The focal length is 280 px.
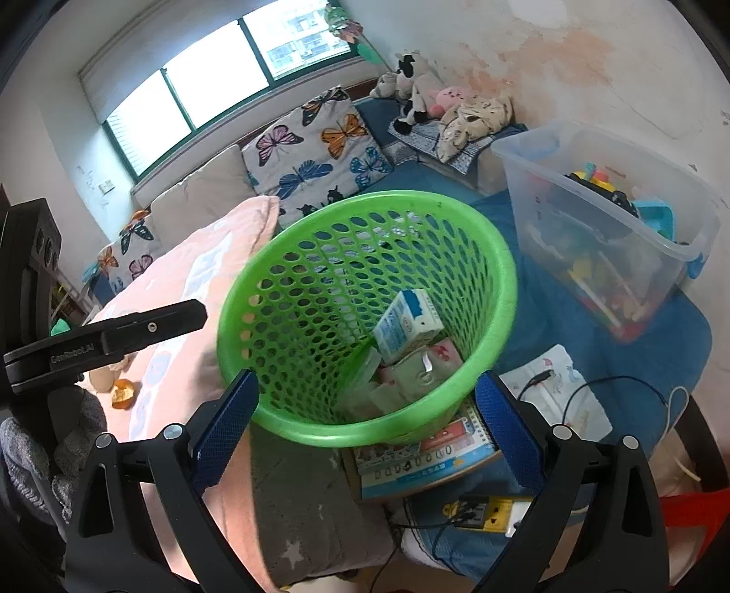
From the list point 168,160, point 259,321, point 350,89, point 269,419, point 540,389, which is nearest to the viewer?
point 269,419

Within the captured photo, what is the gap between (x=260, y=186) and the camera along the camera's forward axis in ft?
3.592

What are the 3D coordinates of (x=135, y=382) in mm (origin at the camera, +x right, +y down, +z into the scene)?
(-308, 116, 265)

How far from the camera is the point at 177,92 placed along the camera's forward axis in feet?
4.334

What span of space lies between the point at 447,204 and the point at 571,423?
36.5cm

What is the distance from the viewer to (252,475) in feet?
0.508

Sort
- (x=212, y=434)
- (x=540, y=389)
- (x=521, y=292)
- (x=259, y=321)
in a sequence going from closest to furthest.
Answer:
(x=212, y=434) < (x=259, y=321) < (x=540, y=389) < (x=521, y=292)

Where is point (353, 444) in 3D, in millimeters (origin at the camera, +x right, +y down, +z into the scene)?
(-8, 86, 145)

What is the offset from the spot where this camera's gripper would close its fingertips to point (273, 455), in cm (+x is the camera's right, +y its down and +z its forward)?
(-7.9, 9.6, 6.5)

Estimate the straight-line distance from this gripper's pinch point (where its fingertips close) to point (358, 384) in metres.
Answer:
0.276

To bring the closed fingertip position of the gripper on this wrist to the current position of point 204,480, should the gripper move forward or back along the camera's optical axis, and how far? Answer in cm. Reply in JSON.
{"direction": "back", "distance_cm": 7.0}

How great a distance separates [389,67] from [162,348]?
64.05 inches

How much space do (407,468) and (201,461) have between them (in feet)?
1.123

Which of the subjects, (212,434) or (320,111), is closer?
(212,434)

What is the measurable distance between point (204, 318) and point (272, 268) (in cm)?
16.9

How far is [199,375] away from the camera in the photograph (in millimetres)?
226

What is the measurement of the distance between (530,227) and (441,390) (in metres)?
0.488

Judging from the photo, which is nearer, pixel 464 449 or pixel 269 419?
pixel 269 419

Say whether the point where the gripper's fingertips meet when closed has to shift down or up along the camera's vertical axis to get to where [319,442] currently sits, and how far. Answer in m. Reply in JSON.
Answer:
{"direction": "down", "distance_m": 0.052}

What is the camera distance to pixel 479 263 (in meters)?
0.243

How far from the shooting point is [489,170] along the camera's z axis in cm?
72.0

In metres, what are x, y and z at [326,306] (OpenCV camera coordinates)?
(-0.057, 0.017, 0.387)

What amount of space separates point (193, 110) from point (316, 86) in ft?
3.147

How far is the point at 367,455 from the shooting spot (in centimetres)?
35.5

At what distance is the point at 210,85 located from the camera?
1.393 meters

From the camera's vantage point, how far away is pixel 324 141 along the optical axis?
1052 millimetres

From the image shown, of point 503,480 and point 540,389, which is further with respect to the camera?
point 540,389
